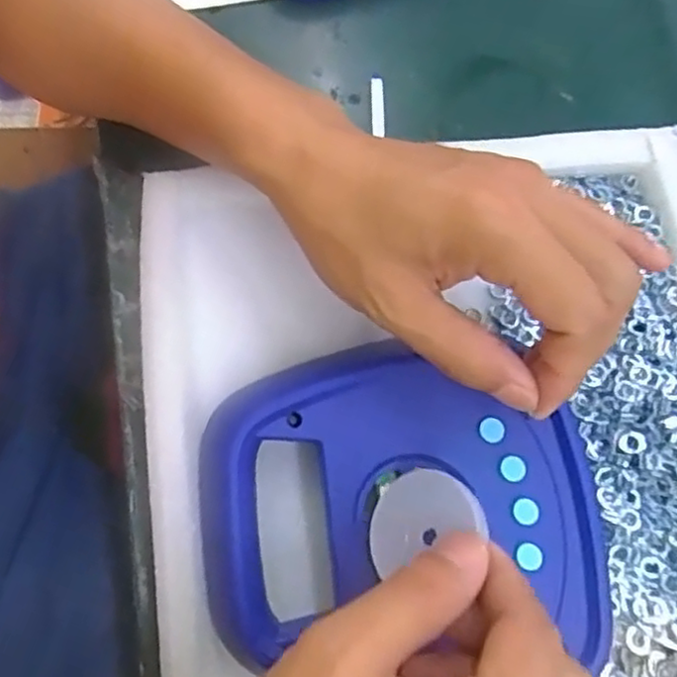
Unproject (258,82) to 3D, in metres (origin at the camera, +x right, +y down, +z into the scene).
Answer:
(-0.037, -0.119, 0.292)

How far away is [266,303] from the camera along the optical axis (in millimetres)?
362

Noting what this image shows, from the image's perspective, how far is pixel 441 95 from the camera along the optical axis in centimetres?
41.4

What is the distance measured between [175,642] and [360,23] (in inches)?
14.50

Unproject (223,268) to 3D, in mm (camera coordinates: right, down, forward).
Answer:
(-64, -40, 355)

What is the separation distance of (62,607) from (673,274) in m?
0.414

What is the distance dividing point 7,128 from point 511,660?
79.7cm

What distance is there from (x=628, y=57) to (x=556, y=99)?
0.055 metres

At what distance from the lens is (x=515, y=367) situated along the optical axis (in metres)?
0.275

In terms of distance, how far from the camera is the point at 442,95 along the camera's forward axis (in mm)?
414

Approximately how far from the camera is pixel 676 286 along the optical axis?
0.361 metres

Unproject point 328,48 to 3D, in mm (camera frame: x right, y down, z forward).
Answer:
(-8, -191, 417)

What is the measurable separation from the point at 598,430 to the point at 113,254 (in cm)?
27.1

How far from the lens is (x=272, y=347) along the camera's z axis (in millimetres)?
362

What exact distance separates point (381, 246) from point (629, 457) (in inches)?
7.22

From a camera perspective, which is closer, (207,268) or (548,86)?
(207,268)

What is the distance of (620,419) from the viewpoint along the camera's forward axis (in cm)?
35.6

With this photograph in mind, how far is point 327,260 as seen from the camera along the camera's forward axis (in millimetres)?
272

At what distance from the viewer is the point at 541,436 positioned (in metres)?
0.320
